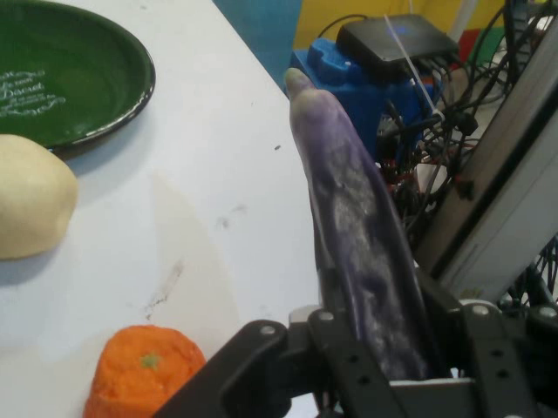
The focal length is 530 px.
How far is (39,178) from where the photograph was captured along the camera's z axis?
0.309 metres

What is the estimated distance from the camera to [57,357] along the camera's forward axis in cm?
29.8

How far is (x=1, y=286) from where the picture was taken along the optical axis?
32.1 centimetres

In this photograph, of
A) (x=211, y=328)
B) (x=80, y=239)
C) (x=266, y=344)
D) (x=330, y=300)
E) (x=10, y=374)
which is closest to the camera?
(x=266, y=344)

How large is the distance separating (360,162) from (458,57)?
1.023 meters

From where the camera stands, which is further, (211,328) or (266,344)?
(211,328)

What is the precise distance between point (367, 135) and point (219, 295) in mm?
850

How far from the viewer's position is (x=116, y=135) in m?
0.435

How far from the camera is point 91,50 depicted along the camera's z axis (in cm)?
49.2

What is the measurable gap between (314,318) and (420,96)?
38.73 inches

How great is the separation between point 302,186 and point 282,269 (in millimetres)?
92

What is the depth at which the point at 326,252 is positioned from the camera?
0.176 metres

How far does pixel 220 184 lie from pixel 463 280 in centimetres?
42.8

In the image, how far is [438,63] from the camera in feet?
3.529

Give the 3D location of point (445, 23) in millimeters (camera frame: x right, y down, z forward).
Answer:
(505, -566, 1620)

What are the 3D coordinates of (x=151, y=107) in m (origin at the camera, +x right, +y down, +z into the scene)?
(-0.115, -0.090, 0.472)

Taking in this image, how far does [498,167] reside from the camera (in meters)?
0.596

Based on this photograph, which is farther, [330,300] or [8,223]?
[8,223]

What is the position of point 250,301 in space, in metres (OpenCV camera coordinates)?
(-0.020, 0.062, 0.350)

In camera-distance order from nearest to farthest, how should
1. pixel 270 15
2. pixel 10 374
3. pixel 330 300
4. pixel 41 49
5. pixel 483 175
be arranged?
pixel 330 300 < pixel 10 374 < pixel 41 49 < pixel 483 175 < pixel 270 15

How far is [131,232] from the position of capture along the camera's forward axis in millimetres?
370

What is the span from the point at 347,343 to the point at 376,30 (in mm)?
1050
